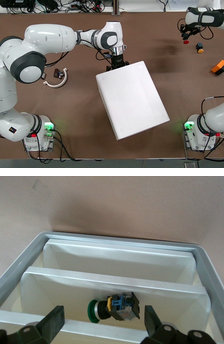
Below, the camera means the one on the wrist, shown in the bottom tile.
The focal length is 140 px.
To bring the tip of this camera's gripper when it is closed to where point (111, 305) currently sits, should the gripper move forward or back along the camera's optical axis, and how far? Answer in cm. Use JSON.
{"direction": "forward", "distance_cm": 3.9}

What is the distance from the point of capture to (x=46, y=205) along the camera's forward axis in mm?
218

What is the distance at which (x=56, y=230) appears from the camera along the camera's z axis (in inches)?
9.88

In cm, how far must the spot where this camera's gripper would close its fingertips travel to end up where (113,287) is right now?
4.1

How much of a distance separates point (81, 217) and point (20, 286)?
0.136 meters

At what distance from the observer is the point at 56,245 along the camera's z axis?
238mm

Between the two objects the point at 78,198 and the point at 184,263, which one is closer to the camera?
the point at 78,198

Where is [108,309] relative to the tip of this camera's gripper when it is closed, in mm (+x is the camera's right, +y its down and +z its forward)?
(4, 8, 34)

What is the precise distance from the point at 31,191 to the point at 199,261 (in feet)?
0.915

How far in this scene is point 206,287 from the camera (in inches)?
7.18

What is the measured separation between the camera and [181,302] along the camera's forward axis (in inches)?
7.62

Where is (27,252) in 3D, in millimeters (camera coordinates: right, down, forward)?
(-133, -15, 209)

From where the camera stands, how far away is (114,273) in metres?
0.270

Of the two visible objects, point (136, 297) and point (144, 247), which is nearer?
point (136, 297)

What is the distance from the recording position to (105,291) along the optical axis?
0.687 feet

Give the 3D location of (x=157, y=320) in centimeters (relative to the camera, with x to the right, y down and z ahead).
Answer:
(3.9, 5.1, 11.7)

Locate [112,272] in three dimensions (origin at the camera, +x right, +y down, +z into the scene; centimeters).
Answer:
(-0.2, 2.2, 26.8)

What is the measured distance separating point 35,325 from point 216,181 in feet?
0.790

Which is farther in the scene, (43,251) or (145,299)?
(43,251)

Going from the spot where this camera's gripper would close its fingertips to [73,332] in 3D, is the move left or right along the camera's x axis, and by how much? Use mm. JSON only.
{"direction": "left", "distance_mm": 31}

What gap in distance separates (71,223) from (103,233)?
58mm

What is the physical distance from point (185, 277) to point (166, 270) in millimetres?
34

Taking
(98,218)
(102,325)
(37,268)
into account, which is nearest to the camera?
(102,325)

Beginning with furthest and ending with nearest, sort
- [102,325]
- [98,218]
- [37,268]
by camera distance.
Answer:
[98,218] → [37,268] → [102,325]

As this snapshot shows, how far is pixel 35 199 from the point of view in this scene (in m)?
0.213

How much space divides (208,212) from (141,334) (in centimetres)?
18.2

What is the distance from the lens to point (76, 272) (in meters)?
0.195
